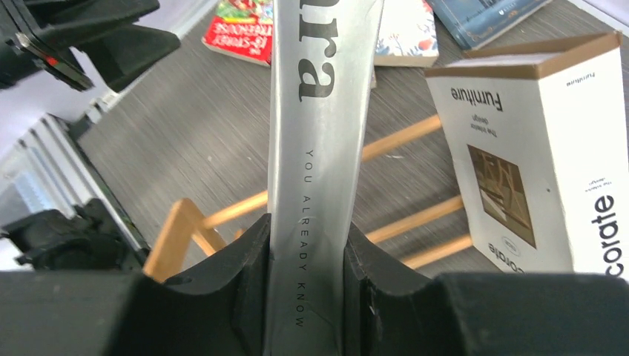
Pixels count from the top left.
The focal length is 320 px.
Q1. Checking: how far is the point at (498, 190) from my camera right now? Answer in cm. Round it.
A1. Approximately 27 centimetres.

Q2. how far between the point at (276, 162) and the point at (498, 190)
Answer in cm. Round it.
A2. Approximately 24 centimetres.

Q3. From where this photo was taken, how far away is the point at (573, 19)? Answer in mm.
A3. Approximately 441 millimetres.

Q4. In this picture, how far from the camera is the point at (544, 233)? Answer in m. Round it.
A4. Approximately 0.23 metres.

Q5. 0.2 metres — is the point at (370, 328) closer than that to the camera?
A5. Yes.

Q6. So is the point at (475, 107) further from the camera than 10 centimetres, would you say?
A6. Yes.

